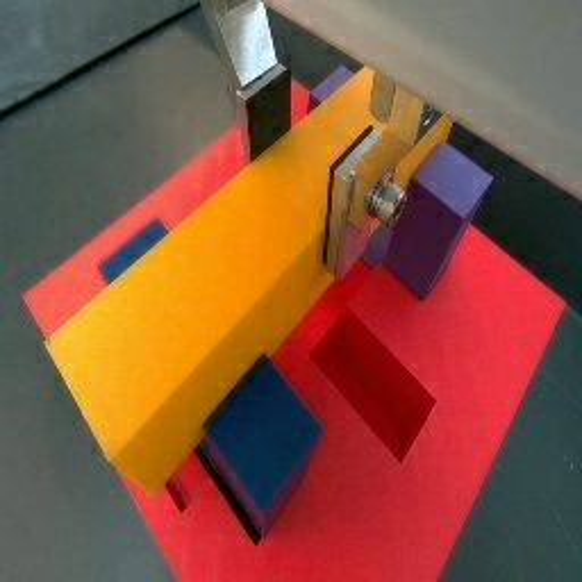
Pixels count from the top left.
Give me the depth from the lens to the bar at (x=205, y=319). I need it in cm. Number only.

10.7

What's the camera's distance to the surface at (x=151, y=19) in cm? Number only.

41.1

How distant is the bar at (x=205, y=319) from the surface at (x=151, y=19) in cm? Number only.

41.2

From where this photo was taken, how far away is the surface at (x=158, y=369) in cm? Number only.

10.0

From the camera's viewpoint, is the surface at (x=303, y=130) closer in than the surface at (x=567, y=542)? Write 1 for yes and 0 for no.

1

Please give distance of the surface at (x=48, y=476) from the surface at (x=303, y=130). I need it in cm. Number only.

21.4

